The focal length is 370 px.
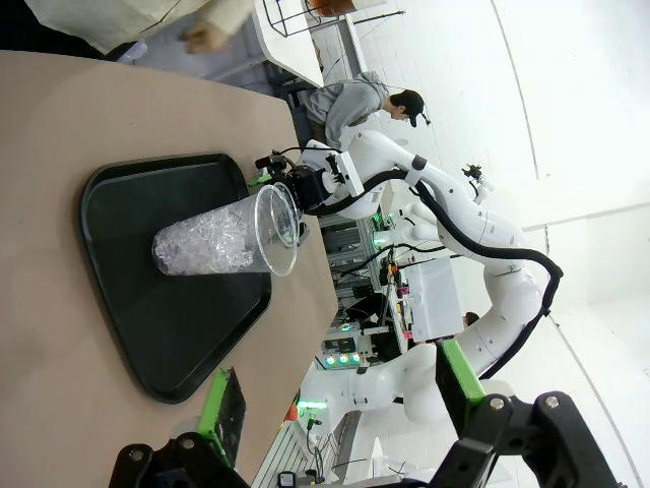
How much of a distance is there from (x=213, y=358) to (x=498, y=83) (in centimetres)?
406.5

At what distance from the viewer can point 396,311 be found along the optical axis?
282.5 cm

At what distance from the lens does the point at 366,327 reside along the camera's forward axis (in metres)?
2.995

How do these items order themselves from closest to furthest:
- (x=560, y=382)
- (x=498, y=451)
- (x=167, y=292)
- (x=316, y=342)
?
(x=498, y=451) → (x=167, y=292) → (x=316, y=342) → (x=560, y=382)

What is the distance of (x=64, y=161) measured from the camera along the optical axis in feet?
0.892

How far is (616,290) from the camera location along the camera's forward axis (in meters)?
3.660

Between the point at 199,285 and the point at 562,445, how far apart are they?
0.456 metres

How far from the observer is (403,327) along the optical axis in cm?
293.3

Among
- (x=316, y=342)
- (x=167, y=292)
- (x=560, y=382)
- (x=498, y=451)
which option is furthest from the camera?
(x=560, y=382)

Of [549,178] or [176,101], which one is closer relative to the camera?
[176,101]

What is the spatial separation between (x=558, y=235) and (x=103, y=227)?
448.1 centimetres

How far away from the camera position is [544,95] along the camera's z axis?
10.647 ft

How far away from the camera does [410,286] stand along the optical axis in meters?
2.718

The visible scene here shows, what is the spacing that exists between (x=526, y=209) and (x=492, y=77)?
1541 millimetres

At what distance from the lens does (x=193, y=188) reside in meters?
0.476

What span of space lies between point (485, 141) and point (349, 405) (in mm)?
3628

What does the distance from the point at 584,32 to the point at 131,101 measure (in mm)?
4610

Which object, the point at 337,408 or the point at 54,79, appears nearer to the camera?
the point at 54,79

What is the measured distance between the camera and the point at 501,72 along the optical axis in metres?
3.314

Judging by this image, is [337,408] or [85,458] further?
[337,408]

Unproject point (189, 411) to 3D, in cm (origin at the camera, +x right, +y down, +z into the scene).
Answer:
(-17.6, 18.1, 40.1)

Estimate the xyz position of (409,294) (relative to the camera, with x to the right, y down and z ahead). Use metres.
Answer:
(0.578, 0.233, 2.706)

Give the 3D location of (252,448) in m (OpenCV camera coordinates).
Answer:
(-0.125, 0.288, 0.513)
